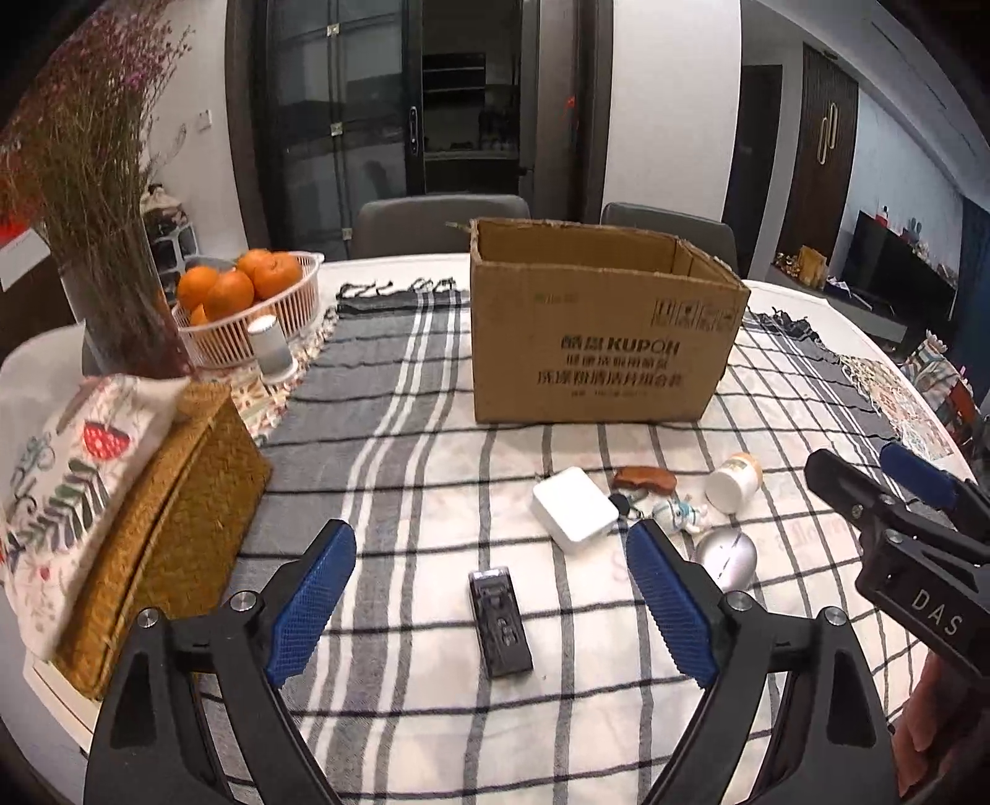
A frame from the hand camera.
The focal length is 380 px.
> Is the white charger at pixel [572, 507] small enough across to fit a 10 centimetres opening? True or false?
true
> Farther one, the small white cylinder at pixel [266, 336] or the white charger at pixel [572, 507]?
Probably the small white cylinder.
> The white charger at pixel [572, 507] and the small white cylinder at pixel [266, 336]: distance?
I get 0.358 metres.
